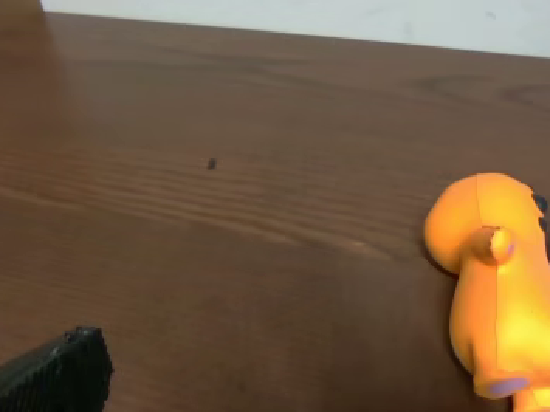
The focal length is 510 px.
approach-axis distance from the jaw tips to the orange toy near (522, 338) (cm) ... 9.8
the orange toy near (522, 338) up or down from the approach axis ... down
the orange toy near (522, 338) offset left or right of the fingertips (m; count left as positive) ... -0.082
